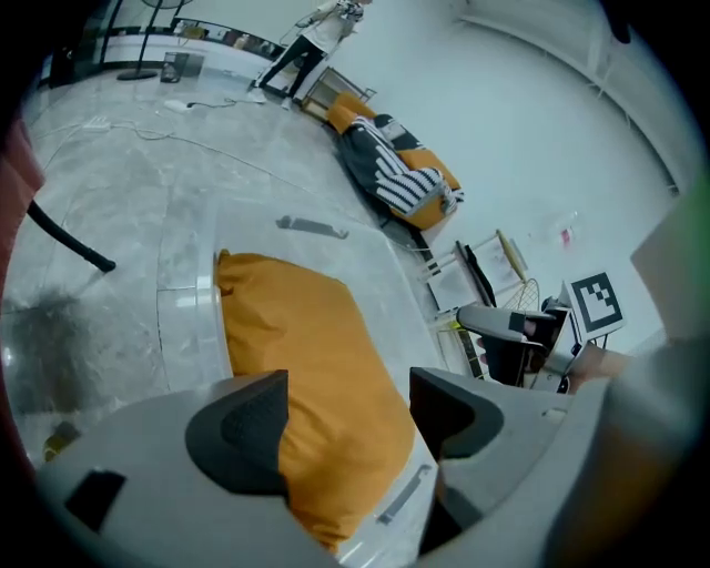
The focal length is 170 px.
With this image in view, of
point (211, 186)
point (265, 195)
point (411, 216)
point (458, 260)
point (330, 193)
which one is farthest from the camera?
point (411, 216)

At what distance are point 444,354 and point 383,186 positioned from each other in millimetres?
1251

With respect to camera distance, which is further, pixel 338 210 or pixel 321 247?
pixel 338 210

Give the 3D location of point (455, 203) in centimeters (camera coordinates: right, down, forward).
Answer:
(90.6, -74.4, 127.7)

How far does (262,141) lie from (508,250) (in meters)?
1.719

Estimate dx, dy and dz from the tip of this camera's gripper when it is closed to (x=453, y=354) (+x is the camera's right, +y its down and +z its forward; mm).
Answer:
(808, 494, 1102)

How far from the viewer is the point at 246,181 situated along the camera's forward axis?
1.947 feet

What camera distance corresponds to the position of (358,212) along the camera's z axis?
111.1 centimetres

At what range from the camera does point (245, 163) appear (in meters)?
0.626

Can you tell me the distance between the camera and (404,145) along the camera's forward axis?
146.7 centimetres

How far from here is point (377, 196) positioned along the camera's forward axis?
3.520ft

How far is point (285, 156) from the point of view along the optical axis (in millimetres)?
857

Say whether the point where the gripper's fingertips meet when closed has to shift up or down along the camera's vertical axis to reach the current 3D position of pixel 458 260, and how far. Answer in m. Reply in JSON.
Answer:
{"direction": "up", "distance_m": 0.199}

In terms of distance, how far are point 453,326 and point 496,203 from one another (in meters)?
1.161

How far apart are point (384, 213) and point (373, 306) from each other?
973 millimetres

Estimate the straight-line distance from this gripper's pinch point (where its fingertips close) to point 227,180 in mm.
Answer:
830

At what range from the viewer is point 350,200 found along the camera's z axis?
1110mm

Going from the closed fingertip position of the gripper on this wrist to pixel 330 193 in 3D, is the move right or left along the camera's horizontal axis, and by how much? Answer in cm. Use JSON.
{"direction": "left", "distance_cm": 15.2}

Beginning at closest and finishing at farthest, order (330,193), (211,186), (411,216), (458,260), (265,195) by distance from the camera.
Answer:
(211,186) → (265,195) → (458,260) → (330,193) → (411,216)

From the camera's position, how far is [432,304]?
1.286 m

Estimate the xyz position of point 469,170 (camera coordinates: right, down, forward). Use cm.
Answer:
(107.5, -108.2, 119.3)

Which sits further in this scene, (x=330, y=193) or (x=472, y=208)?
(x=472, y=208)

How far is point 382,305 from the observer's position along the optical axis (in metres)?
0.836

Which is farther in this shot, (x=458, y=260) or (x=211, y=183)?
(x=458, y=260)

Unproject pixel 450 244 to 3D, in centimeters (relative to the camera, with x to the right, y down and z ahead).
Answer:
(91.8, -40.3, 143.5)

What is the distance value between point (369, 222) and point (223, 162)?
934 mm

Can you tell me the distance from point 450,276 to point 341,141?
1570 mm
